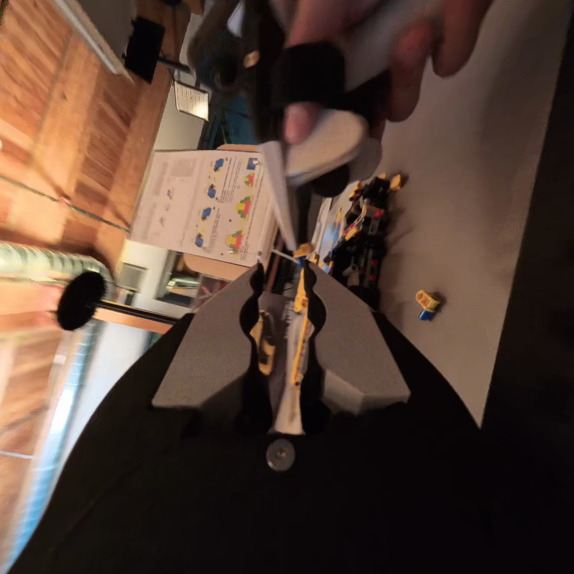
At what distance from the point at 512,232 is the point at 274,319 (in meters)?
0.505

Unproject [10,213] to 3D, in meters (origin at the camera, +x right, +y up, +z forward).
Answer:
(-2.783, 0.742, 2.425)

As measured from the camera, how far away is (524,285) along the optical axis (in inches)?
3.37

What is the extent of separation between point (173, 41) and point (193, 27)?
1.443 feet

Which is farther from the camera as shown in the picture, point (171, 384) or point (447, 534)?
point (171, 384)

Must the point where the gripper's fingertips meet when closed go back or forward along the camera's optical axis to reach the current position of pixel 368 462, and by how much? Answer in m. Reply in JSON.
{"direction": "back", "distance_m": 0.104}

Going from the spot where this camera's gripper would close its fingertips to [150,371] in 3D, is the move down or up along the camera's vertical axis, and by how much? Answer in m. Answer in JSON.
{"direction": "down", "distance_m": 0.039}

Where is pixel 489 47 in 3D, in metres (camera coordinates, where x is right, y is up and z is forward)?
(0.137, 0.162, 0.163)

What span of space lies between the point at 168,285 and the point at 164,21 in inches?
161.31

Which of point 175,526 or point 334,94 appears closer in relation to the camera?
point 175,526

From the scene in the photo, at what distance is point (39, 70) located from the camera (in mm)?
2384

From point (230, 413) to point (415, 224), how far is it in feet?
0.654

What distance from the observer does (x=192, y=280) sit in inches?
190.48

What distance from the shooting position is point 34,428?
11.667 ft

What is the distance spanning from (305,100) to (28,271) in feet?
9.175

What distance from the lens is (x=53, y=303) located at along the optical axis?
253.4 cm

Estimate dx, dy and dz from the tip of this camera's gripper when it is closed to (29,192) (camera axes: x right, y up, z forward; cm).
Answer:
(-262.8, 94.6, 230.8)

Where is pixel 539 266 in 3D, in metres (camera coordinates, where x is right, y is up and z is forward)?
(0.086, 0.007, 0.082)

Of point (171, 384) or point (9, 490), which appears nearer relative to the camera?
point (171, 384)

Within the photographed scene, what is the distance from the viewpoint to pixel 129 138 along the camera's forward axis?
3.793m

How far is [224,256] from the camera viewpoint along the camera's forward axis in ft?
1.961

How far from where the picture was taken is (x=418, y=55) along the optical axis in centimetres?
11.5

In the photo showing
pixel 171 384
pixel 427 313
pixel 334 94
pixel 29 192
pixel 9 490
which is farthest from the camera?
pixel 9 490

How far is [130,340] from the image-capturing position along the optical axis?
377.2 centimetres

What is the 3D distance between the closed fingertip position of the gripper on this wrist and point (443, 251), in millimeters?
103

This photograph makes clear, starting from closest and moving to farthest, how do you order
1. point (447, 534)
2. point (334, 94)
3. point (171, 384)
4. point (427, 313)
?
point (447, 534), point (171, 384), point (334, 94), point (427, 313)

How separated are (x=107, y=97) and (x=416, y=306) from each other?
4.714 metres
